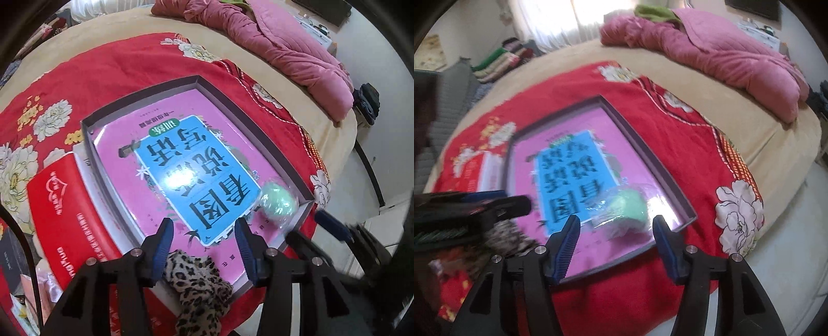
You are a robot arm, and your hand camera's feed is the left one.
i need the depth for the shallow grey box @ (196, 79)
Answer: 0.26 m, roughly.
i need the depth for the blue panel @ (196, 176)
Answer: 0.21 m, roughly.
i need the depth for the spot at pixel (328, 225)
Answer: 0.14 m, roughly.
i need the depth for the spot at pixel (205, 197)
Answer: 0.20 m, roughly.
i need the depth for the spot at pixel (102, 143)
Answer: 0.19 m, roughly.
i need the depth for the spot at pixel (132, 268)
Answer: 0.06 m, roughly.
